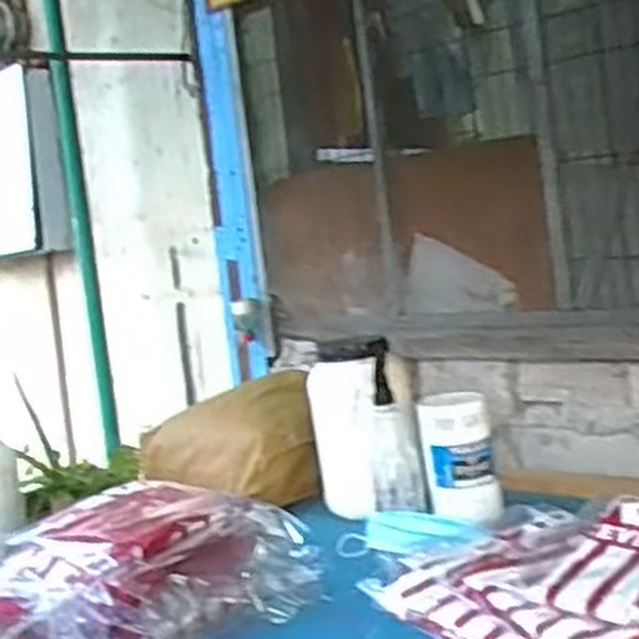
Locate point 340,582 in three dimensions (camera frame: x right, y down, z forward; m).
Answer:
(0.024, 0.320, 1.117)

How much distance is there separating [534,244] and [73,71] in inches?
55.16

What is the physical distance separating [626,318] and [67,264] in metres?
1.766

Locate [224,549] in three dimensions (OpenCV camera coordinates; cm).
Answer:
(-11.7, 27.5, 107.5)

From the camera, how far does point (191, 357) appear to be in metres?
2.343

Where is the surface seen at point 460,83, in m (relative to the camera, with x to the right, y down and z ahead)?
(0.280, -0.470, 1.729)

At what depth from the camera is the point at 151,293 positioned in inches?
95.21

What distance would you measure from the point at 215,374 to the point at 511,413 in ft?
2.967

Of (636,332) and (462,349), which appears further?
(462,349)

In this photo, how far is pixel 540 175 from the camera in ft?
5.351

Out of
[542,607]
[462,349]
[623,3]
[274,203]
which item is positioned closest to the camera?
[542,607]

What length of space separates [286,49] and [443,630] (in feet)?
5.306

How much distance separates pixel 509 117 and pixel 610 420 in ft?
1.912

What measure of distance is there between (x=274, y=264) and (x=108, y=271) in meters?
0.635

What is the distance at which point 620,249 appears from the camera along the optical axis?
1571mm

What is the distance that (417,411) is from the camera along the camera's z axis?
127.2cm

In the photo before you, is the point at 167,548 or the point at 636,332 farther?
the point at 636,332

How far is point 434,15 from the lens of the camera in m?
1.720

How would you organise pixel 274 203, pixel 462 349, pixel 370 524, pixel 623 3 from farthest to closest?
pixel 274 203 > pixel 462 349 > pixel 623 3 > pixel 370 524

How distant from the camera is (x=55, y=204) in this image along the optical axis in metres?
2.607

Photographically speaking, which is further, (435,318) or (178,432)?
(435,318)

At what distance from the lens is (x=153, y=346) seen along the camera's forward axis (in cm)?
240.0

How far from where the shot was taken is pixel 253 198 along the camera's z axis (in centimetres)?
204.8
